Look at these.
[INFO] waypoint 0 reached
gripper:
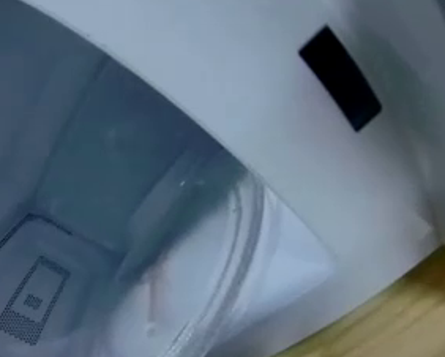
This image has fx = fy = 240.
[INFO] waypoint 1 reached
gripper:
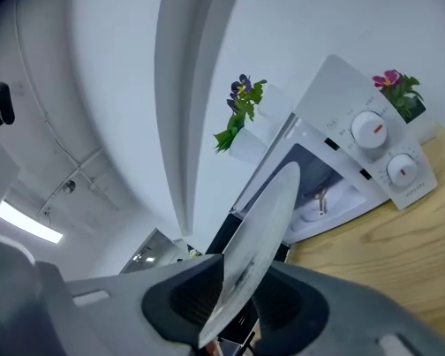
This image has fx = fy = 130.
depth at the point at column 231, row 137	40.3 cm
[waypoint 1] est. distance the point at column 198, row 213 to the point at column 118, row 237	243.9 cm
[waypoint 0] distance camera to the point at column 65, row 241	32.9 cm
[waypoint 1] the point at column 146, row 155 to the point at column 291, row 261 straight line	99.6 cm
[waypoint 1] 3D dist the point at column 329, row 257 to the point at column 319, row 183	23.2 cm
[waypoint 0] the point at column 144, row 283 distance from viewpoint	17.5 cm
